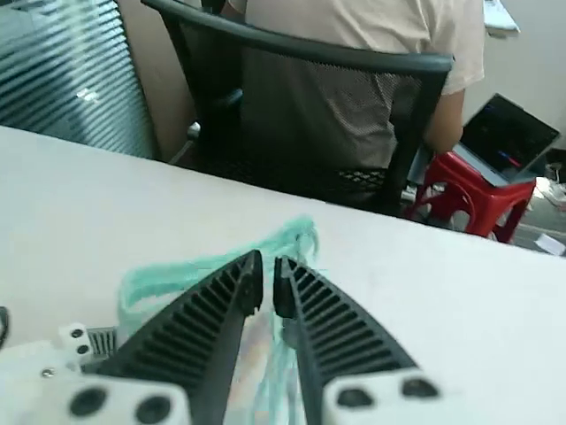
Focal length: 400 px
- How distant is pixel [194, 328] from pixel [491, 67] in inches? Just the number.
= 82.5
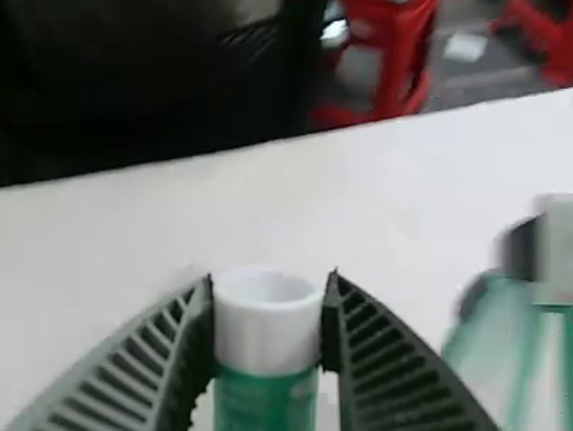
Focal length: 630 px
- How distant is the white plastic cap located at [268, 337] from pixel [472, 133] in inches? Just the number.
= 21.0
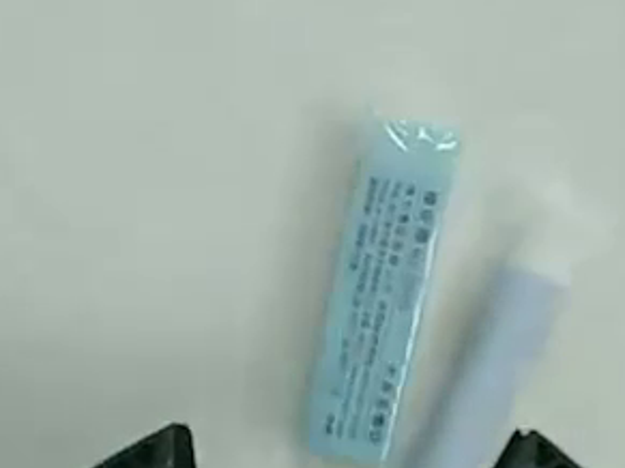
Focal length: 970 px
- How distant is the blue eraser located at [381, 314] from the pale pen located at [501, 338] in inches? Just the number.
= 1.0
